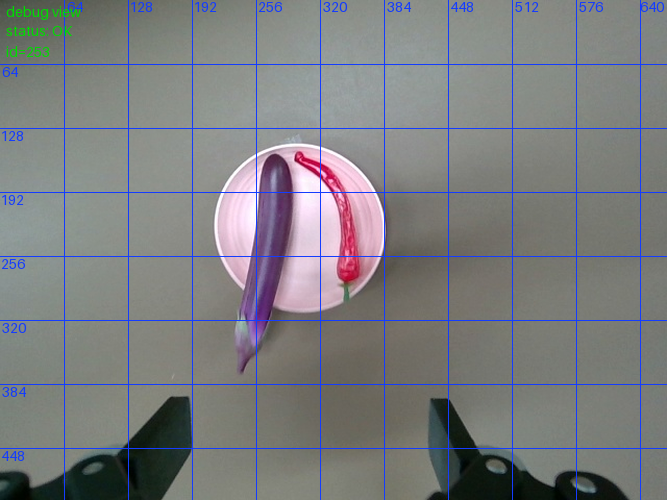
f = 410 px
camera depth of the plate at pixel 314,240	48.7 centimetres.
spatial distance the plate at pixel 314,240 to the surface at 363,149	12.0 centimetres.
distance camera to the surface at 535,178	46.0 centimetres.
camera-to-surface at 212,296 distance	51.6 centimetres.
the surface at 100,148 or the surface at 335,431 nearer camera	The surface at 100,148.
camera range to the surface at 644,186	45.7 centimetres.
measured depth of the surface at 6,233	50.6 centimetres.
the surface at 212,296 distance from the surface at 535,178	41.5 centimetres.
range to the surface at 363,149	46.2 centimetres.
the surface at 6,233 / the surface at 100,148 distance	17.3 centimetres.
